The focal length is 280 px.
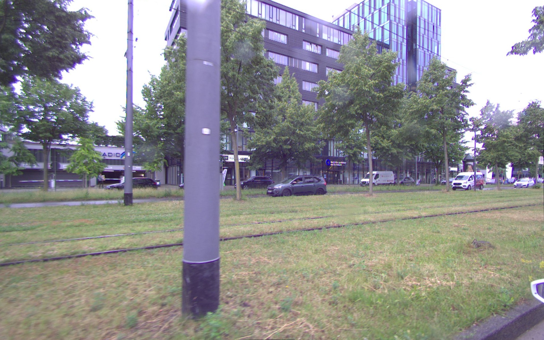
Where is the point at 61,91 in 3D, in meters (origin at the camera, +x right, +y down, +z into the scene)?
(-14.15, -5.16, 18.55)

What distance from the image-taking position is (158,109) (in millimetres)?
24655

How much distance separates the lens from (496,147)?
2941 centimetres

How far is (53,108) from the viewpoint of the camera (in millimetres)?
19723

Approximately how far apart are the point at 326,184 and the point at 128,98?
1373 centimetres

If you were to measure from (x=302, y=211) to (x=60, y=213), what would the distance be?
882cm

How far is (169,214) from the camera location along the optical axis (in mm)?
9339

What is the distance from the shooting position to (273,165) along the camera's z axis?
44.8 meters

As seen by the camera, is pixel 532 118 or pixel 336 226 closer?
pixel 336 226

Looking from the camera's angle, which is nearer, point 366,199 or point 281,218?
point 281,218

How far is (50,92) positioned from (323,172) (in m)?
40.3

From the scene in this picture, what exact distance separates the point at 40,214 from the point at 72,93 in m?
12.3

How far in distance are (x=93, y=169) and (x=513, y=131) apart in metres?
51.1

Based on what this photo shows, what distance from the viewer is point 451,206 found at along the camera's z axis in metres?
12.1

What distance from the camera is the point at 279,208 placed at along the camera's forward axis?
1139 centimetres

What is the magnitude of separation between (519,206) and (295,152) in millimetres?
18947

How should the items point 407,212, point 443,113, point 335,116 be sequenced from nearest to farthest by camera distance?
point 407,212, point 335,116, point 443,113

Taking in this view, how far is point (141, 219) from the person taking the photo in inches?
338

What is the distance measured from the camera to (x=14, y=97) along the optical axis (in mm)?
18470

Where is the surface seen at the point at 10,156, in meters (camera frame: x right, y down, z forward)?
(-31.83, -1.80, 33.69)

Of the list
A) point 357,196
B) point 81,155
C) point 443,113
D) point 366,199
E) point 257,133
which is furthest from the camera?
point 81,155

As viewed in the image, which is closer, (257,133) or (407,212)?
(407,212)

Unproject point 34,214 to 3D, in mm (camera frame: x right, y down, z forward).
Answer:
(-8373, 1438, 9751)
